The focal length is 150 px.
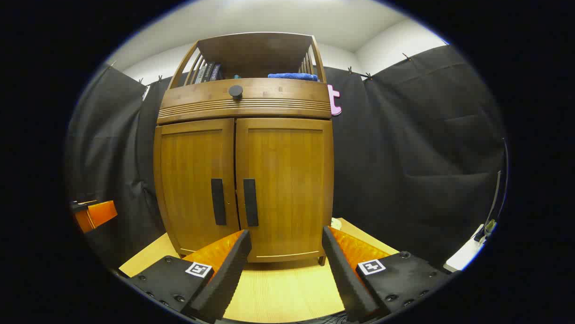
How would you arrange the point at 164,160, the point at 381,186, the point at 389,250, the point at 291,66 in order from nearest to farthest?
the point at 164,160 < the point at 389,250 < the point at 291,66 < the point at 381,186

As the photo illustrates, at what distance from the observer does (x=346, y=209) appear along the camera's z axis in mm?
1070

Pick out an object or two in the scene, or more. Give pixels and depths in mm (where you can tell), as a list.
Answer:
- table [283, 294]
- shoe cabinet [243, 181]: 379 mm

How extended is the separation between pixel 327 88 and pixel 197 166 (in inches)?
19.82

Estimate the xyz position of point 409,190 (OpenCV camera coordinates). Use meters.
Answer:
(0.843, 0.211, 0.760)

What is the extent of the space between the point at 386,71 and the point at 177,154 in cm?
155.4

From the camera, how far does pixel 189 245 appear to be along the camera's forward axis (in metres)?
0.372

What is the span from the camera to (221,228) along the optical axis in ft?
1.289

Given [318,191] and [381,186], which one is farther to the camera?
[381,186]

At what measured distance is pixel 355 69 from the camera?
1.114 m

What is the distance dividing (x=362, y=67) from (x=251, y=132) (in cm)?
154.4

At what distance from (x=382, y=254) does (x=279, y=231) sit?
40.3 cm

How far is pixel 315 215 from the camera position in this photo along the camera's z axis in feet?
1.427

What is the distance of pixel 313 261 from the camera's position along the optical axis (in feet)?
1.693

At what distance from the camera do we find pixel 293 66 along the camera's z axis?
2.453ft

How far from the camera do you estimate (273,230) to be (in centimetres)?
42.1

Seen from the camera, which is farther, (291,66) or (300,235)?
(291,66)

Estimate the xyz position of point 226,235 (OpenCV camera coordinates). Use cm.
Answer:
(-19.3, 26.3, 39.8)
